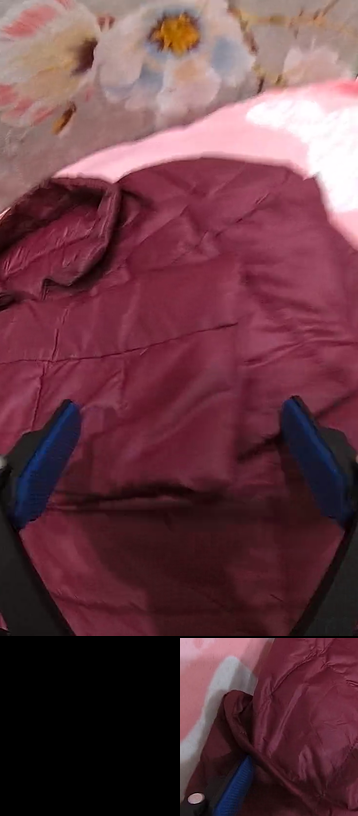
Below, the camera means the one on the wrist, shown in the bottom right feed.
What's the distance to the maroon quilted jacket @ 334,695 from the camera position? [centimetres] It's 13.6 cm away.
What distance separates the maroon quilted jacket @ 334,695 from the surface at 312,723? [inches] Around 1.2 in.
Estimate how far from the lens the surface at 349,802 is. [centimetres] Depth: 11.4 cm.
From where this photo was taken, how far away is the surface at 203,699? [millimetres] Looks like 133 mm.
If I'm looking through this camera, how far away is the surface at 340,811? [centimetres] Estimated at 11.4 cm.
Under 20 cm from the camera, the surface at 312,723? Yep
